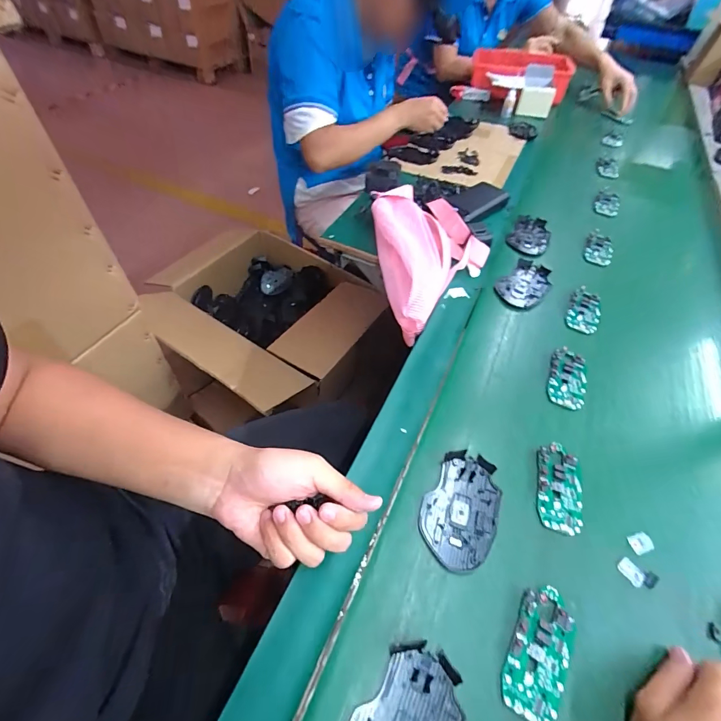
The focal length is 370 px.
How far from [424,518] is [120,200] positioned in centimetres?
214.7

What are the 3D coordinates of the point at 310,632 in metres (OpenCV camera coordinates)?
(-0.042, 0.233, 0.315)

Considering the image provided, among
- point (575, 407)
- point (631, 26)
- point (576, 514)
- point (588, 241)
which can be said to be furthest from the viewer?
point (631, 26)

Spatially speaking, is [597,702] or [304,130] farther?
[304,130]

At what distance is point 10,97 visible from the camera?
1.373 ft

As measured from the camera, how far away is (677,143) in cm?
129.3

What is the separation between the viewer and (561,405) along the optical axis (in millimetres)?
468

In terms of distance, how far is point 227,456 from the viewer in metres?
0.30

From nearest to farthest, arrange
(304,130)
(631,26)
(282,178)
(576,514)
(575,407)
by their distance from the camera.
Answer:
(576,514) < (575,407) < (304,130) < (282,178) < (631,26)

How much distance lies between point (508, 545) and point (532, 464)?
0.10m

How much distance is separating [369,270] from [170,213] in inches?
65.40

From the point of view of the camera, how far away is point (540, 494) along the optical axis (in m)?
0.39

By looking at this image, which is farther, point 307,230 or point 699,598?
point 307,230

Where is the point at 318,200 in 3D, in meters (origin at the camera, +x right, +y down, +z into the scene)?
(-0.123, -0.473, 1.084)

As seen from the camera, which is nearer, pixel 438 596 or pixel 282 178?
pixel 438 596

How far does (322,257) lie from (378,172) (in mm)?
431

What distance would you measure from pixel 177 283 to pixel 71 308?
2.159 ft

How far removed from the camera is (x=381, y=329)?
1.00m

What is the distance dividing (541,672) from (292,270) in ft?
3.70

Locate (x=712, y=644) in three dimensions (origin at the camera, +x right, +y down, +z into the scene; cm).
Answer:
(30.8, 24.8, 32.2)

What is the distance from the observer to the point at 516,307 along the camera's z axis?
58.3 cm

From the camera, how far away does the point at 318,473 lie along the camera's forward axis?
0.29 metres

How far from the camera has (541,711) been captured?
28.8cm
